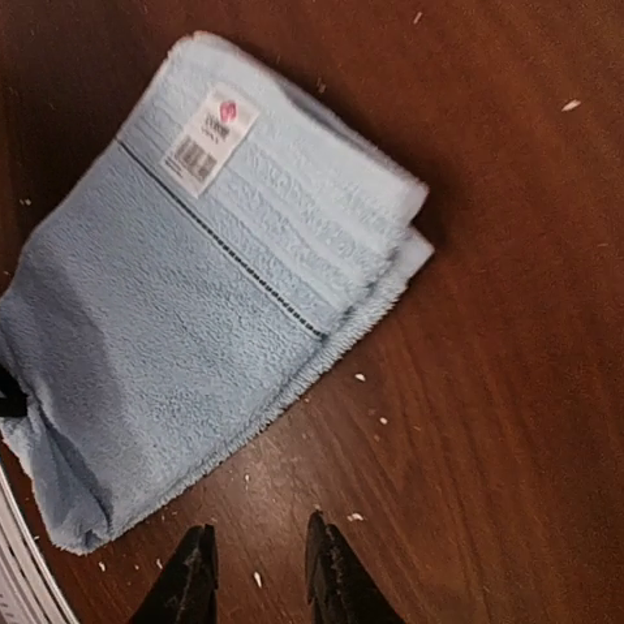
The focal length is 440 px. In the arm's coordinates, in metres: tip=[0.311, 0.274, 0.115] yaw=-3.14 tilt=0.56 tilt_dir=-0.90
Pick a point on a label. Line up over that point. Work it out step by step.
Label: pixel (224, 119)
Spot straight below the gripper: (345, 436)
Gap right in the picture ≈ -0.049 m
Gap up in the picture ≈ 0.144 m
Picture right, in the arm's axes = (cos(yaw), sin(yaw)) = (cos(-3.14), sin(-3.14)) = (-1.000, -0.002)
Picture up, in the arm's axes = (-sin(yaw), cos(yaw)) = (0.002, -1.000)
Move = gap right × picture right + gap up × picture up = -0.049 × (-1.000, -0.002) + 0.144 × (0.002, -1.000) = (0.049, -0.144) m
Goal = tip + move = (0.311, 0.274) + (0.049, -0.144) = (0.360, 0.130) m
Distance to move = √(0.049² + (-0.144)²) = 0.152 m
Lined up already (within 0.02 m)? 0.152 ≥ 0.02, so no
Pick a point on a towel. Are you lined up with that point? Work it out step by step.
Towel: pixel (236, 240)
Spot straight below the gripper: (345, 436)
Gap right in the picture ≈ -0.045 m
Gap up in the picture ≈ 0.086 m
Picture right, in the arm's axes = (cos(yaw), sin(yaw)) = (cos(-3.14), sin(-3.14)) = (-1.000, -0.002)
Picture up, in the arm's axes = (-sin(yaw), cos(yaw)) = (0.002, -1.000)
Move = gap right × picture right + gap up × picture up = -0.045 × (-1.000, -0.002) + 0.086 × (0.002, -1.000) = (0.045, -0.086) m
Goal = tip + move = (0.311, 0.274) + (0.045, -0.086) = (0.356, 0.188) m
Distance to move = √(0.045² + (-0.086)²) = 0.097 m
Lined up (within 0.02 m)? 0.097 ≥ 0.02, so no
